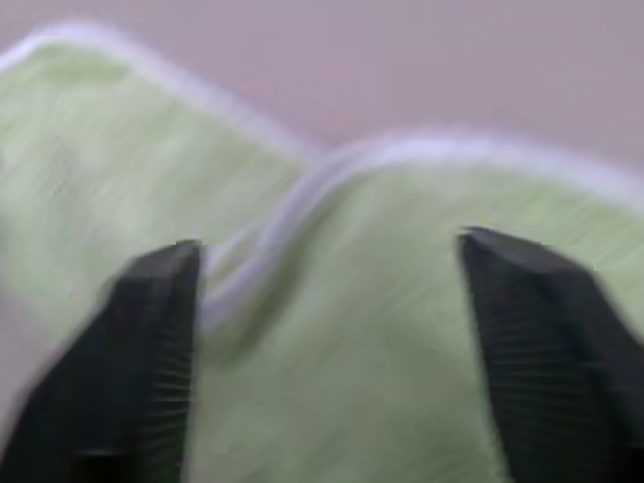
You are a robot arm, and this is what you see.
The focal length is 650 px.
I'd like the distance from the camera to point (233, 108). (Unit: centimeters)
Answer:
approx. 28.1 centimeters
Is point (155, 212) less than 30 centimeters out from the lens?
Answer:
yes
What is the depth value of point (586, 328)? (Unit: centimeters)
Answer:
approx. 7.2 centimeters
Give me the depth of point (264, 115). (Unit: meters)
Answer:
approx. 0.275 meters
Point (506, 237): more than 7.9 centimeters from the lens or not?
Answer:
yes
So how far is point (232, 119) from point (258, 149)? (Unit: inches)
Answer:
approx. 1.1 inches
